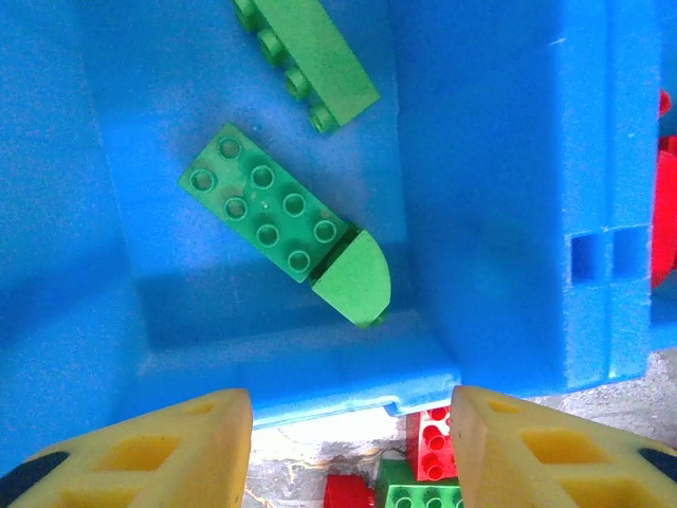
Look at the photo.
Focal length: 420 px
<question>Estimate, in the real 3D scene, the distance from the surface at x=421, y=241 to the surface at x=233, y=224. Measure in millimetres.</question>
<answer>approximately 79 mm</answer>
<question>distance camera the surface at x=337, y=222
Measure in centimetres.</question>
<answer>approximately 17.3 cm</answer>
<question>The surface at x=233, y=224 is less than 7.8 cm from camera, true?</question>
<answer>no</answer>
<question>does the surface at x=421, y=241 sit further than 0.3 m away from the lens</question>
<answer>no</answer>
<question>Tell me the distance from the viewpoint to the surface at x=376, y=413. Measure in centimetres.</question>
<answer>approximately 21.6 cm</answer>
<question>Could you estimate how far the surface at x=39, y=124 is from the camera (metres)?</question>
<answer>approximately 0.131 m</answer>
